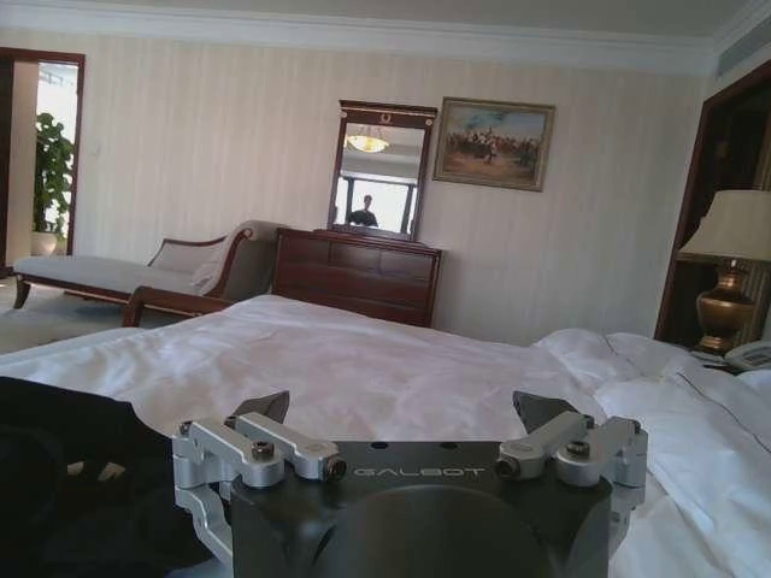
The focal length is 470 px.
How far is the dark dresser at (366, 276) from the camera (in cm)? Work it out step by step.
Physical span ≈ 112.1 cm
Endpoints: (277, 262), (435, 287)
Span in pixels = √((435 − 277)² + (287 − 262)²) = 160 px
Depth = focal length × physical span ÷ span in pixels = 470 × 112.1 ÷ 160 = 329.3 cm
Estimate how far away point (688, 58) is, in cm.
312.5
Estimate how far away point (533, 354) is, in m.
1.49
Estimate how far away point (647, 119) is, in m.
3.21
